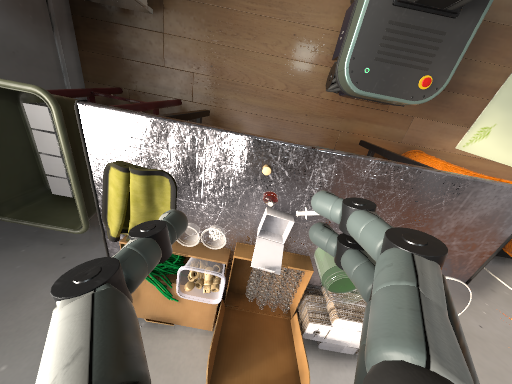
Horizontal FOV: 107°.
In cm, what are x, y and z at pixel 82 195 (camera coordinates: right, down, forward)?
(-51.3, 1.0, 56.2)

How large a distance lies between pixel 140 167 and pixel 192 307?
1.243 feet

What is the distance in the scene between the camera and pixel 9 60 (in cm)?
74.5

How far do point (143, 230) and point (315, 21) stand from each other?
1.171m

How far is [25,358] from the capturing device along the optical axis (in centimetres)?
39.5

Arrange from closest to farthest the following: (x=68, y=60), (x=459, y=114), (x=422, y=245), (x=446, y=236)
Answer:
(x=422, y=245), (x=446, y=236), (x=68, y=60), (x=459, y=114)

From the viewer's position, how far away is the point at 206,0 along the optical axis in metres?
0.869

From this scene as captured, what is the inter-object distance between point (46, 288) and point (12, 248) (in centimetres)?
23.9

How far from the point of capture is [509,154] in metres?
1.072

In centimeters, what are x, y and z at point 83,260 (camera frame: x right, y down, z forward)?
(-55.9, 22.2, 61.7)

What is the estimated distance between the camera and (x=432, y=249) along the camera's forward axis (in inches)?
2.45

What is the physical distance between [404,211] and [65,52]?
5.047 ft

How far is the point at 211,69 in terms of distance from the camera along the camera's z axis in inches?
38.72

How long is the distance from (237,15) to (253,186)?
93.1cm

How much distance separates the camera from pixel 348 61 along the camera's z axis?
0.732 metres

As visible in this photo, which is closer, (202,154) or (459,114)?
(202,154)

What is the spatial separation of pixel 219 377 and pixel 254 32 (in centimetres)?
125.3

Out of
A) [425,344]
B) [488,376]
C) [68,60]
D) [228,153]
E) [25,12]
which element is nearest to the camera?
[425,344]

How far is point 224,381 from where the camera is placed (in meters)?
0.379

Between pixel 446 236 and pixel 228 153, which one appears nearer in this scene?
pixel 228 153

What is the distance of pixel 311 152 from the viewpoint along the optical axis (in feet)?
1.285

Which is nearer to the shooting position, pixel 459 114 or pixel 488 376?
pixel 488 376

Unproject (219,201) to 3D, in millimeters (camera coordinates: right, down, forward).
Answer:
(-87, 23, 454)
